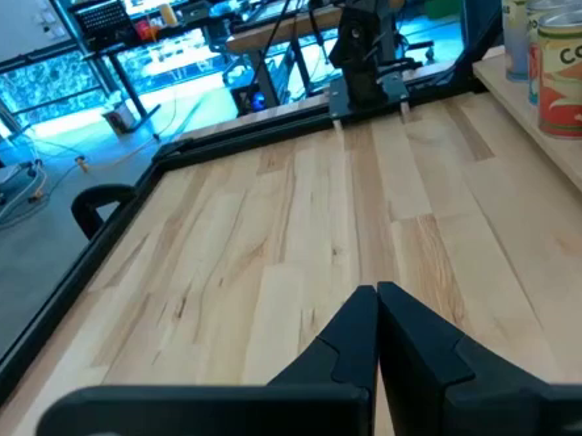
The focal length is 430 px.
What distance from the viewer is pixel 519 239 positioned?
34.2 centimetres

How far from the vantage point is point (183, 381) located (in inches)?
13.43

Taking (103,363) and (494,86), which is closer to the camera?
(103,363)

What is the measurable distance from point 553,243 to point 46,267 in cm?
274.3

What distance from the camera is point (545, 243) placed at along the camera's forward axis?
32.9 centimetres

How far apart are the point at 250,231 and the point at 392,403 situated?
41.9cm

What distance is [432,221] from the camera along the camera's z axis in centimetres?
40.1

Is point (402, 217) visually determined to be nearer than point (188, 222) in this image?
Yes

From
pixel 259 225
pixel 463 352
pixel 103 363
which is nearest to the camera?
pixel 463 352

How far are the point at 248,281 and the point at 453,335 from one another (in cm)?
35.8

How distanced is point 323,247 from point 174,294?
0.523 ft

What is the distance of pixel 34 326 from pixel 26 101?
463.3cm

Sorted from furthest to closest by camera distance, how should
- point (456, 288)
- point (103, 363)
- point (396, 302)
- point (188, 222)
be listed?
point (188, 222), point (103, 363), point (456, 288), point (396, 302)

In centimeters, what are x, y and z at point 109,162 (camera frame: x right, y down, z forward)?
(-150.2, -46.4, 372.2)

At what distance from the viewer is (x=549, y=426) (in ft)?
0.110

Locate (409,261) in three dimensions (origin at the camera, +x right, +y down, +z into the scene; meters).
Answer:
(0.104, 0.039, 0.366)

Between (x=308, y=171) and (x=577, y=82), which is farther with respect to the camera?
(x=308, y=171)

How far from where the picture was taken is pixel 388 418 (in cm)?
25.6

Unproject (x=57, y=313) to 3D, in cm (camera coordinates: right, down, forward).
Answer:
(-24.8, 10.2, 47.6)

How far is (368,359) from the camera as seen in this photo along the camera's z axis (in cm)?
6.5

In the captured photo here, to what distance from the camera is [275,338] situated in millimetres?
346

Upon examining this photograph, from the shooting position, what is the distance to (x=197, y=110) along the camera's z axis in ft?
12.632

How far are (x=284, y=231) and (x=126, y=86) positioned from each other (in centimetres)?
398.3
